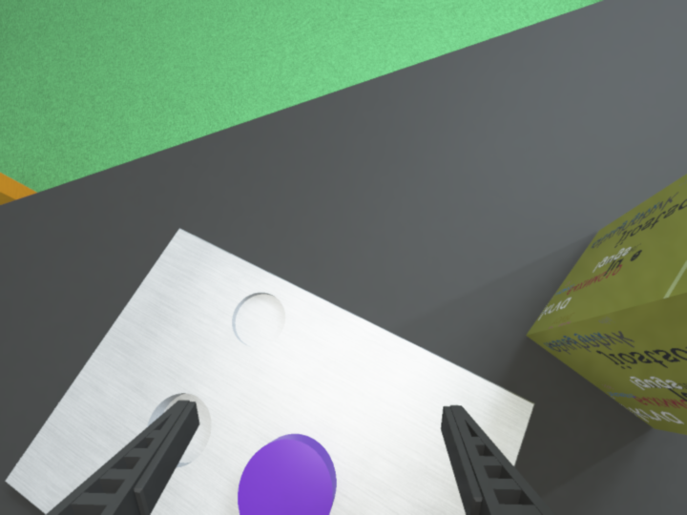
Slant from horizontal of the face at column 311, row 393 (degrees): 0
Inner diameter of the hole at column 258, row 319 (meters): 0.026
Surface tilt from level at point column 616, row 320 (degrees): 90
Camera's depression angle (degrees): 70
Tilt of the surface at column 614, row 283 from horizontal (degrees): 90
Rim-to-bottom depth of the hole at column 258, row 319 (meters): 0.005
